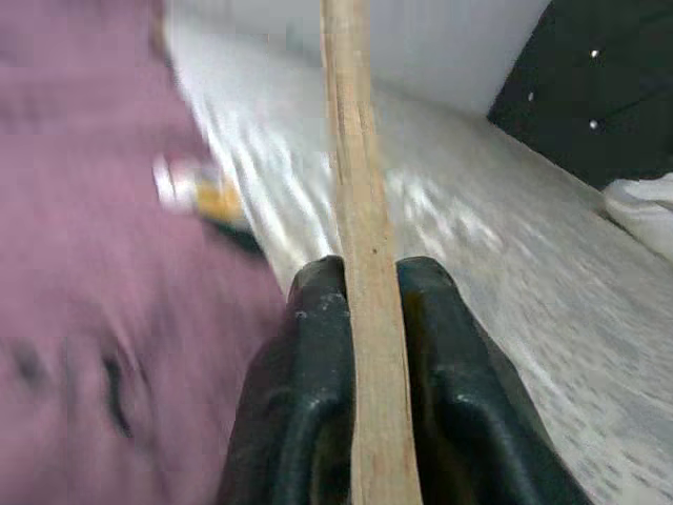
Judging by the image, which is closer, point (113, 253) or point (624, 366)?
point (113, 253)

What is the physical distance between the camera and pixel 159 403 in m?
0.148

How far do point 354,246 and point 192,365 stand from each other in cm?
12.4

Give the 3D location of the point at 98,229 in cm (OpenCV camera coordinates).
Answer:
(-13.1, -1.2, 23.0)

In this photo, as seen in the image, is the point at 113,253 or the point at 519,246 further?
the point at 519,246

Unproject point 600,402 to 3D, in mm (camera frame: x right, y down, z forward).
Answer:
(204, 118, 331)

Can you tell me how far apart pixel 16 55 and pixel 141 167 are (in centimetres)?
19.3

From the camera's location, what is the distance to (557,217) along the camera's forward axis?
0.779 meters

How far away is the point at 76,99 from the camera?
354 millimetres

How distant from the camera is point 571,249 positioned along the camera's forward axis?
2.116 ft

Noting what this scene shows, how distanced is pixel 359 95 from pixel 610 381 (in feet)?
1.255

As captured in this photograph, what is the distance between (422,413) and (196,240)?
22.2 centimetres

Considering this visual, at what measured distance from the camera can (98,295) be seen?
182 millimetres

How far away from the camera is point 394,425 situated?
0.063m

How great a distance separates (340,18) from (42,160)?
0.841ft

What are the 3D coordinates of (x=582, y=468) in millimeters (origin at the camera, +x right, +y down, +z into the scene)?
(151, 135, 263)

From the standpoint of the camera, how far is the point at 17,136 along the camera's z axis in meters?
0.282

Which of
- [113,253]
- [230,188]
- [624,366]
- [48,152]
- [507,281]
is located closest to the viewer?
[113,253]

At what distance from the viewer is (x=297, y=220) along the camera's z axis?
1.283ft

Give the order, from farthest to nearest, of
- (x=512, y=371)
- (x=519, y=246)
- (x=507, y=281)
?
(x=519, y=246)
(x=507, y=281)
(x=512, y=371)

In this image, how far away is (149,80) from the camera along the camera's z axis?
0.453 metres

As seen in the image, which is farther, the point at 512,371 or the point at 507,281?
the point at 507,281

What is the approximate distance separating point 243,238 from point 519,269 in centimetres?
34.6
